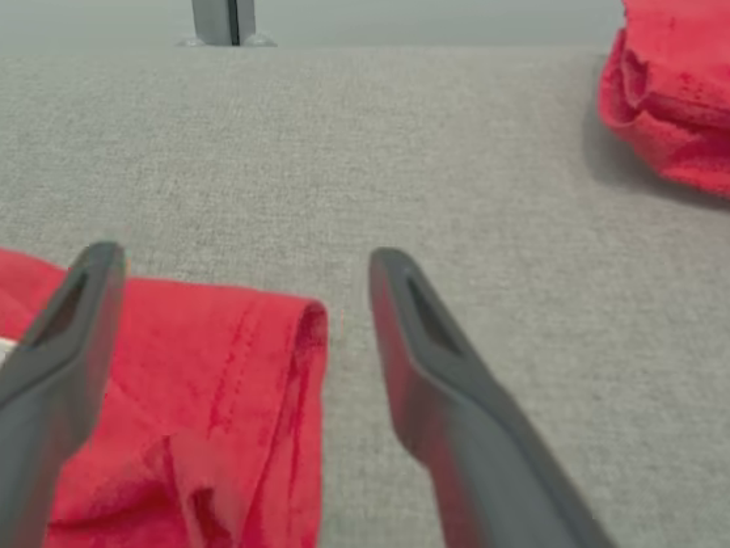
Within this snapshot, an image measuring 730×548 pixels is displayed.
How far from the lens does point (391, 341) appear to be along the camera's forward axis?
94 mm

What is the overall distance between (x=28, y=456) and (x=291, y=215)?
0.167 m

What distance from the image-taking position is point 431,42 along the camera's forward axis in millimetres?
654

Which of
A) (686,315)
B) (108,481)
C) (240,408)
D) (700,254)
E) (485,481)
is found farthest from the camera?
(700,254)

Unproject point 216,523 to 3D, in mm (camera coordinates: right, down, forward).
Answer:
(-31, 53, 135)

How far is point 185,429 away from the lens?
15.9cm

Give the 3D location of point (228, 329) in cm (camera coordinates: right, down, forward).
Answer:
(-3.8, 1.5, 17.5)

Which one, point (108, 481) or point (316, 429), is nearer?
point (108, 481)

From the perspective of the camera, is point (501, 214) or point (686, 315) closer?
point (686, 315)

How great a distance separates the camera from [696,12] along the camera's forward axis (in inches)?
11.30

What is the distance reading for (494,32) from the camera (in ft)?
2.130

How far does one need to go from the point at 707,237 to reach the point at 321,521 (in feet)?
0.538

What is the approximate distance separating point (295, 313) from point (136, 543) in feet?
0.230

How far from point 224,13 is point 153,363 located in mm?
552

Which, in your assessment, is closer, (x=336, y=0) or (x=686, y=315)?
(x=686, y=315)

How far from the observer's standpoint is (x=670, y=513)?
0.537 ft

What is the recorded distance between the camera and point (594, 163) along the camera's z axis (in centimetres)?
26.7

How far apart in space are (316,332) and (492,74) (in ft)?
0.675

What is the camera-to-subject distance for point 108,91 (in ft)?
1.005

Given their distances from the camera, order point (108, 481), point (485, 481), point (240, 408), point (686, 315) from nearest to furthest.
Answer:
point (485, 481) < point (108, 481) < point (240, 408) < point (686, 315)

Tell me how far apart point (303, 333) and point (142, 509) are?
64 millimetres

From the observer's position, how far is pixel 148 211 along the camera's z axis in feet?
0.745

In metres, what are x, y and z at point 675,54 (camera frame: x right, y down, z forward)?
(0.118, -0.085, 0.264)
